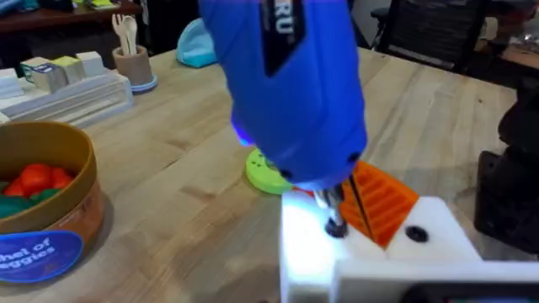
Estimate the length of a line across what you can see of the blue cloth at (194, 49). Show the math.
Actual span ~ 8.7 cm
Edges: (187, 26), (200, 66)
Apparent span = sqrt((200 - 187)**2 + (66 - 26)**2) = 42 px
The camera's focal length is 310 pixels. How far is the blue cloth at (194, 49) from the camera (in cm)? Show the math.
Depth = focal length * actual span / apparent span = 310 * 8.7 / 42 = 64.2 cm
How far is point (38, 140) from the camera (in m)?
0.318
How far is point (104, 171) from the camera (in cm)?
40.3
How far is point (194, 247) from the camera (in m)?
0.326
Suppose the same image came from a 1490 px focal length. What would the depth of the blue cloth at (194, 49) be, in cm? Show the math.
Depth = focal length * actual span / apparent span = 1490 * 8.7 / 42 = 308.6 cm
